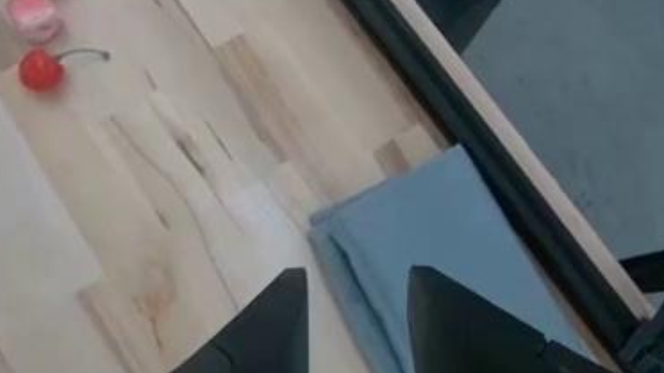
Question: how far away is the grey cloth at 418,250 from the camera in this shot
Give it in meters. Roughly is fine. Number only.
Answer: 0.34

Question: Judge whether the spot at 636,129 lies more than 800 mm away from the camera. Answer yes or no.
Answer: yes

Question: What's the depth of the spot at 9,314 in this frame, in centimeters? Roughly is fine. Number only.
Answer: 32

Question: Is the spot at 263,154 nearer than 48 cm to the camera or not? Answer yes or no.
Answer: yes

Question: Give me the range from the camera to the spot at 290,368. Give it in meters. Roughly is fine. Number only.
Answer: 0.07

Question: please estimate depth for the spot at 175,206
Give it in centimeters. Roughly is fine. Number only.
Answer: 35

